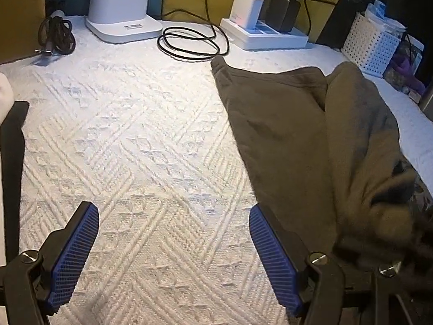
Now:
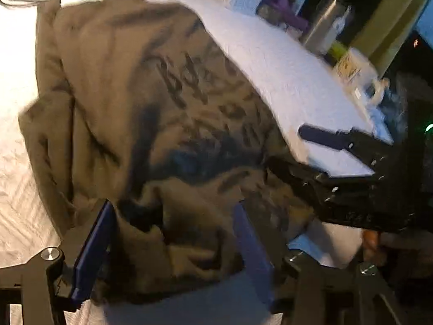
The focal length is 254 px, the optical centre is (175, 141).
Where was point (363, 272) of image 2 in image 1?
on the gripper
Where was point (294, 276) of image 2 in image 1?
on the gripper
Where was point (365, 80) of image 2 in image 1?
out of view
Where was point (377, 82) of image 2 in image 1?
out of view
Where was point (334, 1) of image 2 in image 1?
out of view
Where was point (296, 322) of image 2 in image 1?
on the gripper
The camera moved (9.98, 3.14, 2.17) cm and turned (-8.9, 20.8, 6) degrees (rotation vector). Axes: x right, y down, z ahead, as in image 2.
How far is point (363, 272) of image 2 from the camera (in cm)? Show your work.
In image 1: it moves with the camera, so can't triangulate
Depth by eye ≈ 5.6 cm
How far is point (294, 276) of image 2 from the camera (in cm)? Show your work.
In image 1: it moves with the camera, so can't triangulate
Depth by eye ≈ 6.5 cm
